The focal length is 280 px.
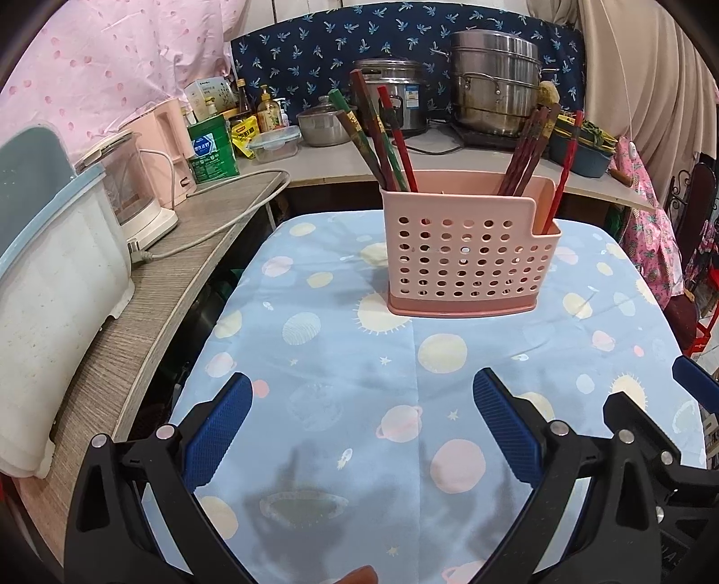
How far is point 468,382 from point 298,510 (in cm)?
19.1

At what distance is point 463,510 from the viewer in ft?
0.512

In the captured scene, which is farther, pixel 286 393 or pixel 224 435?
pixel 286 393

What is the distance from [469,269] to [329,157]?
21.48 inches

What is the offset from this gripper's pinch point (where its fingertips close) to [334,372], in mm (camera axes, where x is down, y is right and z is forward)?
(46, -26, 135)

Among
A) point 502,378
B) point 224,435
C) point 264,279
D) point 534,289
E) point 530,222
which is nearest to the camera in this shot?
point 224,435

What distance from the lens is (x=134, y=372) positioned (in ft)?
0.667

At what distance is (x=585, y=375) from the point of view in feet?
0.696

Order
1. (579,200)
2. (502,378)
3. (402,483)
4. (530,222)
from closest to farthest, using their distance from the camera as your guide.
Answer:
(402,483)
(530,222)
(502,378)
(579,200)

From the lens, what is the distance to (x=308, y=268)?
1.270ft

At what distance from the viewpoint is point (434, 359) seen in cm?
26.2

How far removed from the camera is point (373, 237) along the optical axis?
1.401ft

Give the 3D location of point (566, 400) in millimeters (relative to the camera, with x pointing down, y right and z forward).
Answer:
(108, 204, 201)

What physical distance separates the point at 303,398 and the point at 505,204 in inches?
9.98

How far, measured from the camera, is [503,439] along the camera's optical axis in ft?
0.254

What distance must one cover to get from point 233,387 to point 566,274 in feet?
1.380

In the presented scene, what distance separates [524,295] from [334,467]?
10.49 inches

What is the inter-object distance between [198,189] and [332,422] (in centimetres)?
61.5

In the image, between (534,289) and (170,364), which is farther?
(170,364)

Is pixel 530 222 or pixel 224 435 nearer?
pixel 224 435

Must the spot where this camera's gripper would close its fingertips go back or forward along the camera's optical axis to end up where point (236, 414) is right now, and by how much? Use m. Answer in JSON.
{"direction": "back", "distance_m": 0.039}

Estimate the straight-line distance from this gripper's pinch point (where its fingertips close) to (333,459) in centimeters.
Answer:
13.2

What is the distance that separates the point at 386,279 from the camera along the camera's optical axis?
0.355 metres

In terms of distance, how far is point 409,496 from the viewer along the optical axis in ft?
0.566

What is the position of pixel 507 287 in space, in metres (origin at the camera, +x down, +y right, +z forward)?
(-0.004, 0.158, 0.268)

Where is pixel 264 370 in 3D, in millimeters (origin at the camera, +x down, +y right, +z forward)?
(84, -102, 273)

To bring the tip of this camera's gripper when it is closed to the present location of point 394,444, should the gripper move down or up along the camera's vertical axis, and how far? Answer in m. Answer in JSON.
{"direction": "down", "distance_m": 0.095}
